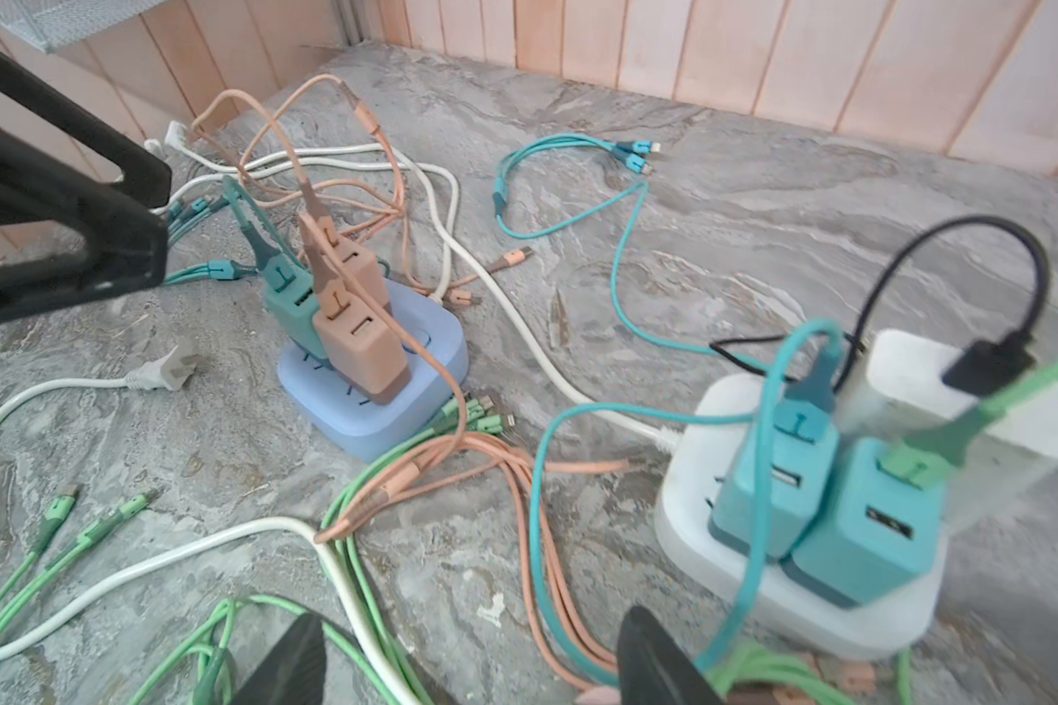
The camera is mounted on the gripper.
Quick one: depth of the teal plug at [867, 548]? 14.8cm
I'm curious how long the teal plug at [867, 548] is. 4.7cm
